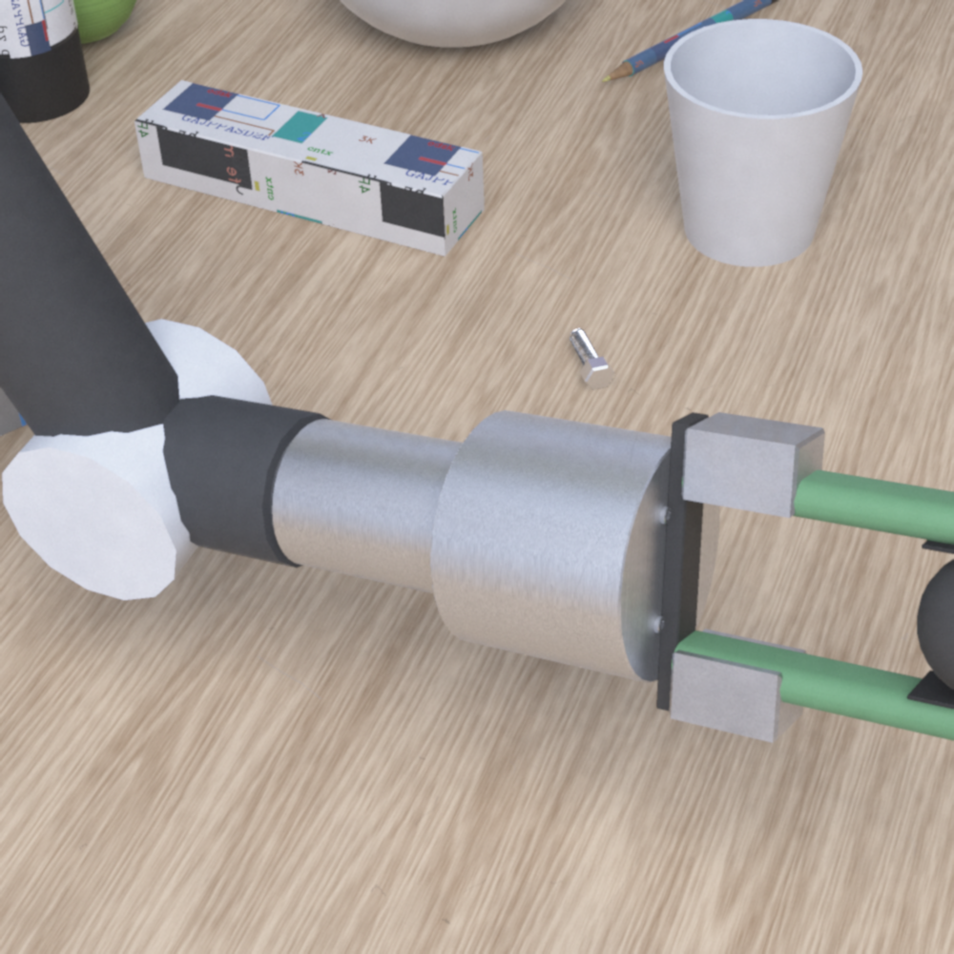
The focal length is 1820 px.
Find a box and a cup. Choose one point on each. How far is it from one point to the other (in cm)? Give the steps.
Box: at (313, 166), depth ~ 89.0 cm
Cup: at (756, 159), depth ~ 82.3 cm
Difference across the image ~ 20.6 cm
Depth difference = 89.0 - 82.3 = 6.7 cm
Distance = sqrt(difference across the image**2 + depth difference**2) = sqrt(20.6**2 + 6.7**2) = 21.7 cm
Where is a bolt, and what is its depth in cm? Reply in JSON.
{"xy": [591, 361], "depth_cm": 80.5}
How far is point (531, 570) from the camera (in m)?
0.526
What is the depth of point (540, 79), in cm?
101.1
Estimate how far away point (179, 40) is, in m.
1.056
